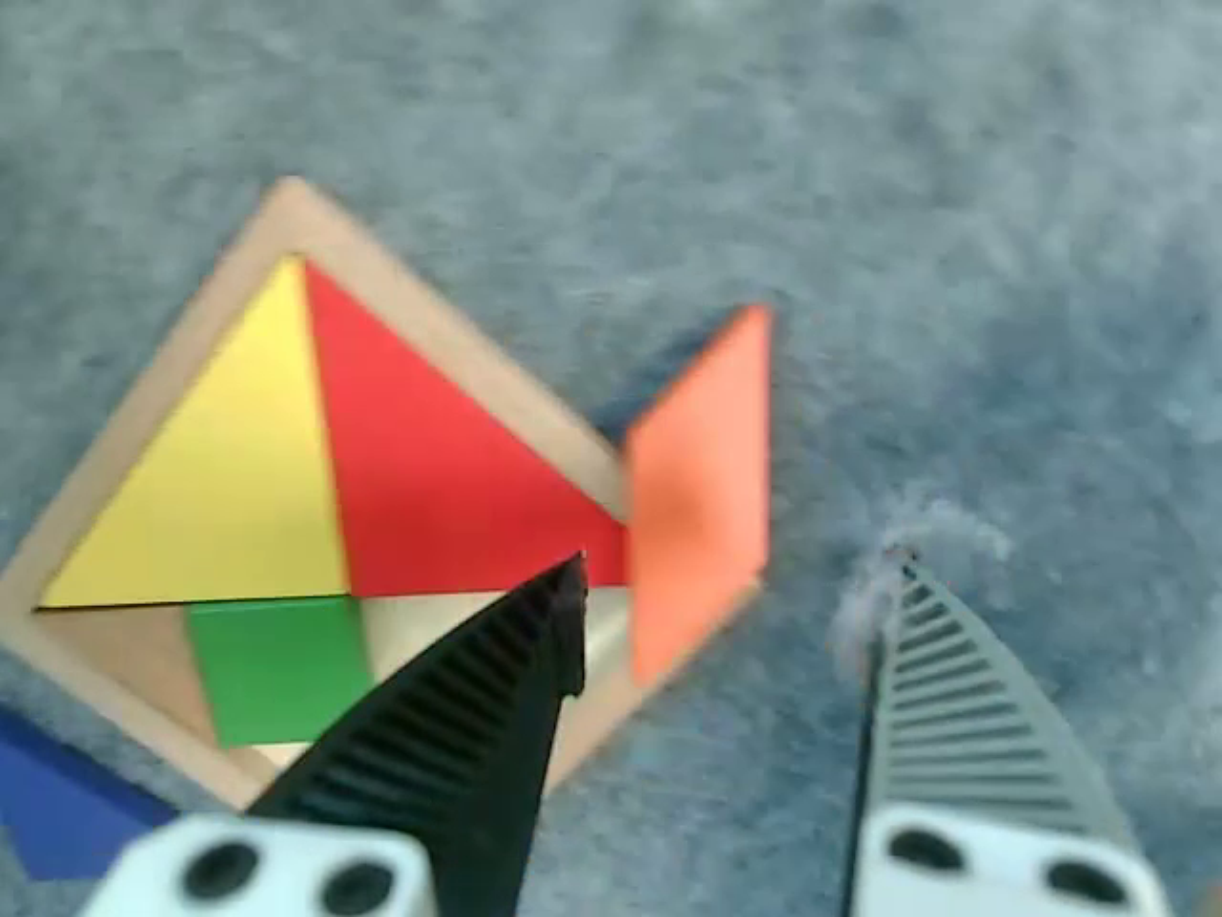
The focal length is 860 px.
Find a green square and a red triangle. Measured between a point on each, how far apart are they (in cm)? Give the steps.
Green square: pixel (281, 660), depth: about 18.6 cm
Red triangle: pixel (451, 507), depth: about 17.5 cm
Gap across the image: about 5.1 cm
Depth gap = 18.6 - 17.5 = 1.1 cm
Total distance = sqrt(gap across the image^2 + depth gap^2) = sqrt(5.1^2 + 1.1^2) = 5.2 cm
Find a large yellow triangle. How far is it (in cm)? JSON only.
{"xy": [222, 514], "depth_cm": 17.8}
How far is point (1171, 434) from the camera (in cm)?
17.4
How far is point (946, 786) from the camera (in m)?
0.081
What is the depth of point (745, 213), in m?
0.166
